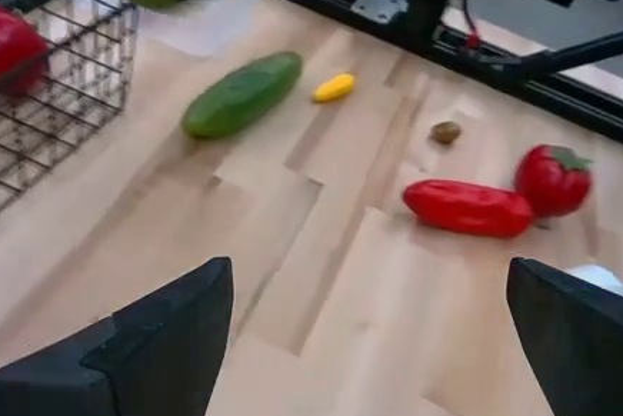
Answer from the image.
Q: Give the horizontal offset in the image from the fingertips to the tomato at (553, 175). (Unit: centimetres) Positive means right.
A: +19.2
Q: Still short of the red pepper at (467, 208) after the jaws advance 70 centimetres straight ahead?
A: No.
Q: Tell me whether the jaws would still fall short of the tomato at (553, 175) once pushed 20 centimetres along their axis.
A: Yes.
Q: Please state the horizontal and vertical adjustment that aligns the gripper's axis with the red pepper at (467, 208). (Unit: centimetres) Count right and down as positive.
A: [+10.9, +9.3]
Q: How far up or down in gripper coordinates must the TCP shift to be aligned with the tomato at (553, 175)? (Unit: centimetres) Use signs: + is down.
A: +7.0
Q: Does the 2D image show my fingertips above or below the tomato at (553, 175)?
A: Below.
